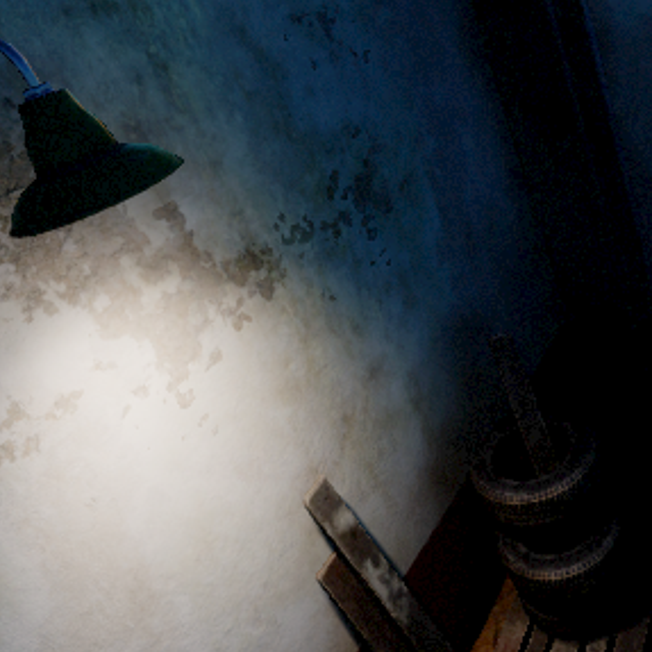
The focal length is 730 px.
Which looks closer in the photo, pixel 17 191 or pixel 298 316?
pixel 17 191

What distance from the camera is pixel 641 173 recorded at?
416 cm

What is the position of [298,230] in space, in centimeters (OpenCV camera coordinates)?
(-10, -43, 327)

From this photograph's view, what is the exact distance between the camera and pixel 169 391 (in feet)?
9.35

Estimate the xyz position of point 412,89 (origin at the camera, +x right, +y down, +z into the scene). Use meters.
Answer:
(0.47, -1.28, 3.81)

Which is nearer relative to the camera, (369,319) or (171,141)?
(171,141)

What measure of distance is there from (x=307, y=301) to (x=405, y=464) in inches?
42.9

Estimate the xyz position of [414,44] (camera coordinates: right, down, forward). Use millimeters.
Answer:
(488, -1532, 3821)

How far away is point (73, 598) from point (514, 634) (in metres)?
2.46

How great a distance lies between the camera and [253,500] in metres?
3.14

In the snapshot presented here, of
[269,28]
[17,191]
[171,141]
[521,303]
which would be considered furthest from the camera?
[521,303]

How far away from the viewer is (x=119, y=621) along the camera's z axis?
108 inches

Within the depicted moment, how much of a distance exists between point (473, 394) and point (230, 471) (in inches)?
68.6

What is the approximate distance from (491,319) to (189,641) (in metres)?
2.42

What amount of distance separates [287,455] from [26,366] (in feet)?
3.78

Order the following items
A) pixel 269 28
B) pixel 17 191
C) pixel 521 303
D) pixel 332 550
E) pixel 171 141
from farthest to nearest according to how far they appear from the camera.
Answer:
pixel 521 303, pixel 332 550, pixel 269 28, pixel 171 141, pixel 17 191

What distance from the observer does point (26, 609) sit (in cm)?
253

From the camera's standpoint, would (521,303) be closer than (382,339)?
No

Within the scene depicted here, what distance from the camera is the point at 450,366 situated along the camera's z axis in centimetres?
411

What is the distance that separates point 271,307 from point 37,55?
49.0 inches

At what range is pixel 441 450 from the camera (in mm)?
4051

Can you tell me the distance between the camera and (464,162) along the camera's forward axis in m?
4.17

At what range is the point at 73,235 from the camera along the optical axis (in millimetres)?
2585
